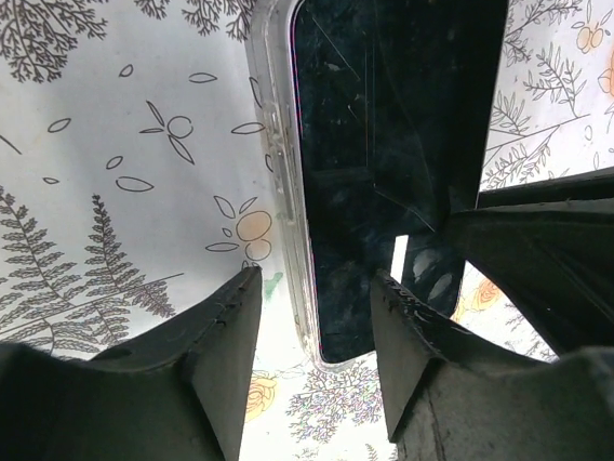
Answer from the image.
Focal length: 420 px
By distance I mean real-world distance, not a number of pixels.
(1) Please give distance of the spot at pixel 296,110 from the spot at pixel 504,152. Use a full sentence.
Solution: The distance of the spot at pixel 296,110 from the spot at pixel 504,152 is about 12 cm.
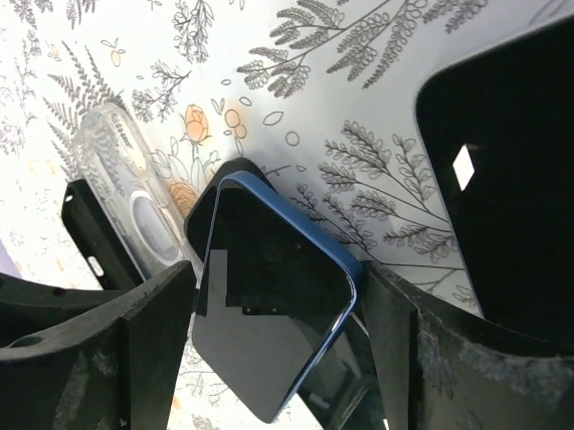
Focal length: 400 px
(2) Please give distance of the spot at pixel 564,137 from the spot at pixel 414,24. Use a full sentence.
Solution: The distance of the spot at pixel 564,137 from the spot at pixel 414,24 is about 5 cm.
